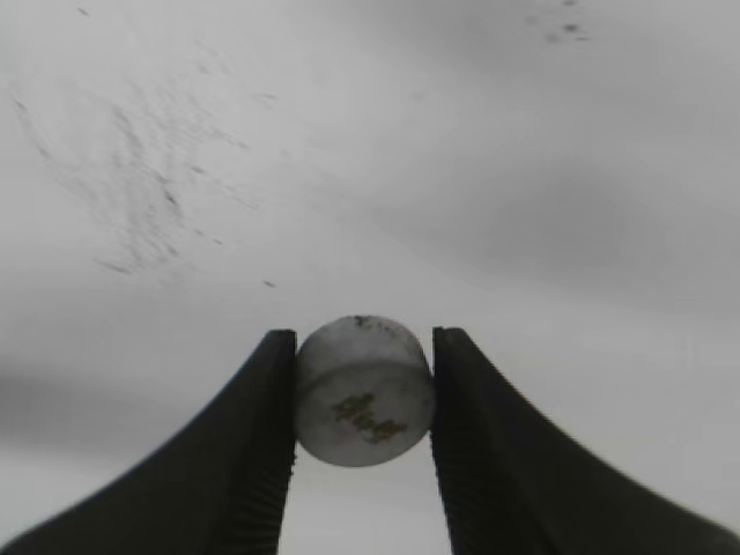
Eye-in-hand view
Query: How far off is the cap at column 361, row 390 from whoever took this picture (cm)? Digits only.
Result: 10.4
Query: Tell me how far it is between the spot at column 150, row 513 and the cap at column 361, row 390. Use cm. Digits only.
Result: 4.8
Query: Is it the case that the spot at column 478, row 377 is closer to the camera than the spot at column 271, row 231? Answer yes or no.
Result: Yes
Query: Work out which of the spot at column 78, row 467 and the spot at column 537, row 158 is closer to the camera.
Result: spot at column 537, row 158
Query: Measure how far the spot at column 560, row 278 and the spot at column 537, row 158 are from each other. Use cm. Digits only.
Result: 5.8
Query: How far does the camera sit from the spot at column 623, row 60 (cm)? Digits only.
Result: 22.3
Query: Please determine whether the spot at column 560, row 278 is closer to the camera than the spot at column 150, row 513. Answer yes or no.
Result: No
